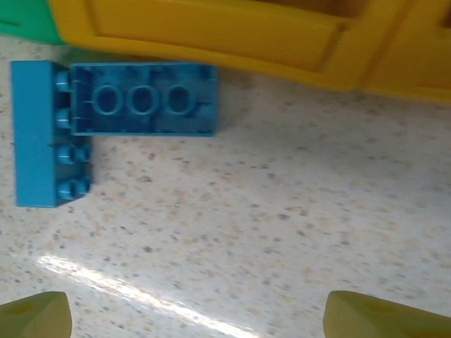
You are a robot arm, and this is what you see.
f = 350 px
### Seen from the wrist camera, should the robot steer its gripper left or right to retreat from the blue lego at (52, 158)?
Right.

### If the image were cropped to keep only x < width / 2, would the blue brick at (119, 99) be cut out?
No.

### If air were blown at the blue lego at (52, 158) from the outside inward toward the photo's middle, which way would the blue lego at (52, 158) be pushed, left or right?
Right.

